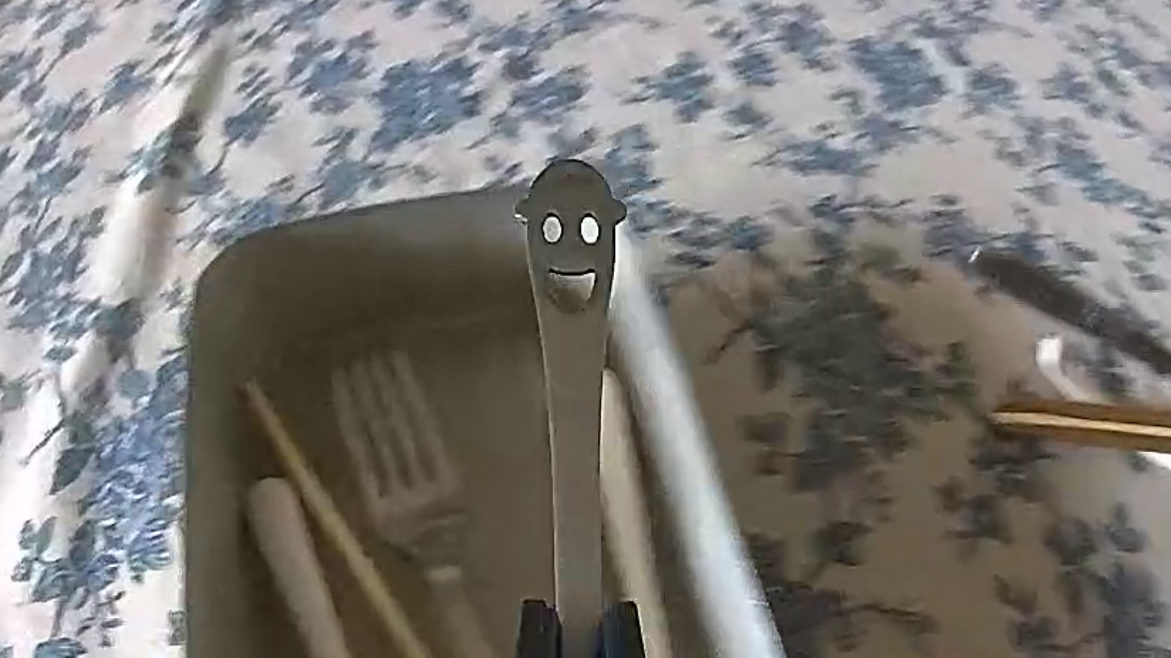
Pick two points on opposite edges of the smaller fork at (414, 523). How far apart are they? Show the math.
Actual size ≈ 2.6 cm
Endpoints: (379, 535), (465, 508)
Size in the image = sqrt((465 - 379)^2 + (535 - 508)^2) = 90 px
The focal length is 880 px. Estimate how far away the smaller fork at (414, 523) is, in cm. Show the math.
Distance = focal length * actual size / size in the image = 880 * 2.6 / 90 = 25.4 cm
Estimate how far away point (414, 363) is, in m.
0.272
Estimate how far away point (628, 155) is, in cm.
34.2
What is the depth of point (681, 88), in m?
0.372
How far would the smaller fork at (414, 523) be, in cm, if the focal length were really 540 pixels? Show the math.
Distance = focal length * actual size / size in the image = 540 * 2.6 / 90 = 15.6 cm
